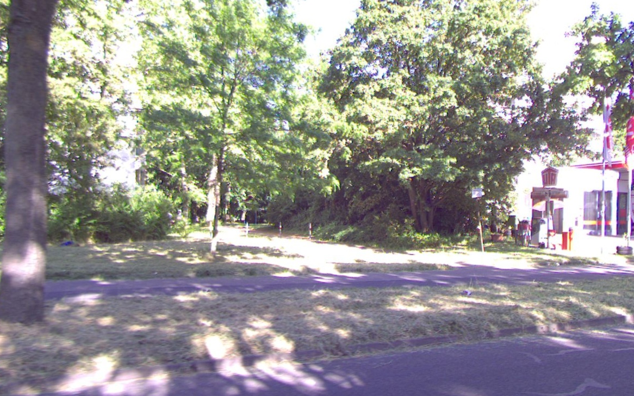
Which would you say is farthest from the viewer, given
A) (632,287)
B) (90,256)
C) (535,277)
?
(90,256)

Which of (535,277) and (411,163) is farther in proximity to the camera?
(411,163)

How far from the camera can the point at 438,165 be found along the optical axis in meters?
21.0

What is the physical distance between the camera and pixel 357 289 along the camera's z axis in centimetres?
1013

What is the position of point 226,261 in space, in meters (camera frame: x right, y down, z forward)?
(-2.37, 1.61, 14.25)

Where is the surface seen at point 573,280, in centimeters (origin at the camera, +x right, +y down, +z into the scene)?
(591, 182, 1195)

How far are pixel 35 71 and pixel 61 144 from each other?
59.0 feet

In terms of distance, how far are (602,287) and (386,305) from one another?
5301 millimetres

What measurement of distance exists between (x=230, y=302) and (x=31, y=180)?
321cm

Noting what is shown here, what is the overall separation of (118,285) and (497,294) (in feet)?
23.8

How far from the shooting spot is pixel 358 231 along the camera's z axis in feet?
91.0

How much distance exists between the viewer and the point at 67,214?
22666mm

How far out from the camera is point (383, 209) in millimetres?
29636

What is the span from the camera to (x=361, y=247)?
72.1 feet

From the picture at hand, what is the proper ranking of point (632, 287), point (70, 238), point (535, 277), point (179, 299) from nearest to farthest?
1. point (179, 299)
2. point (632, 287)
3. point (535, 277)
4. point (70, 238)

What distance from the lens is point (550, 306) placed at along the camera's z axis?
8.63 m

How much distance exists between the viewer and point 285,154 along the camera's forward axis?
1719 cm

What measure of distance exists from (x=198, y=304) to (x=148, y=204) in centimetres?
2089

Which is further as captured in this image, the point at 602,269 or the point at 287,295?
the point at 602,269

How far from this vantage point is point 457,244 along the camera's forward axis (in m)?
22.6

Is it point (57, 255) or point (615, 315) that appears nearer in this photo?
point (615, 315)

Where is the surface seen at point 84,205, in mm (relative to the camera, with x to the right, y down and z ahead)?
(-9665, 301, 22849)

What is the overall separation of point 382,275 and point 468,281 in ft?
6.88
